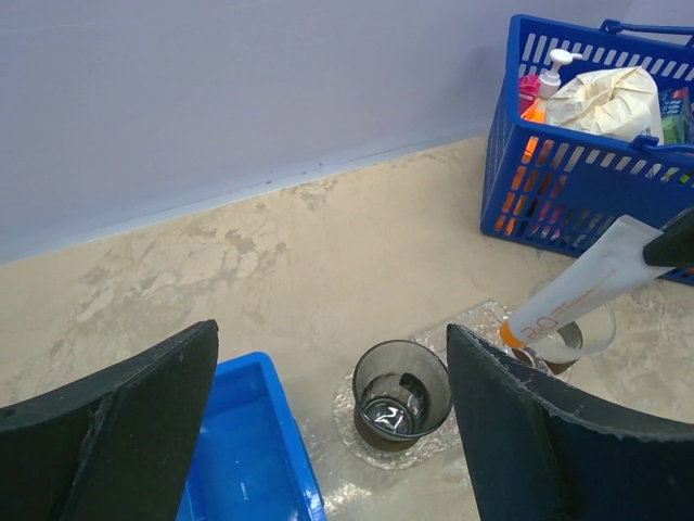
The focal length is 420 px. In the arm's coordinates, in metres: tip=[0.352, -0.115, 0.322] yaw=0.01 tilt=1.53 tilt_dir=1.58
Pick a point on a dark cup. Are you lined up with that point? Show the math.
Dark cup: pixel (401, 390)
Going straight down, the gripper lands at: (326, 502)
Error right in the image ≈ 0.068 m
Error up in the image ≈ 0.088 m
Image right, in the arm's axes = (cos(yaw), sin(yaw)) = (cos(0.01), sin(0.01)) = (1.000, 0.010)
Image up, in the arm's axes = (-sin(yaw), cos(yaw)) = (-0.010, 1.000)
Move = error right × image right + error up × image up = 0.068 × (1.000, 0.010) + 0.088 × (-0.010, 1.000) = (0.067, 0.089) m
Goal = tip + move = (0.352, -0.115) + (0.067, 0.089) = (0.419, -0.026) m
Distance to move = √(0.067² + 0.089²) = 0.111 m
Lined up (within 0.02 m)? 0.111 ≥ 0.02, so no
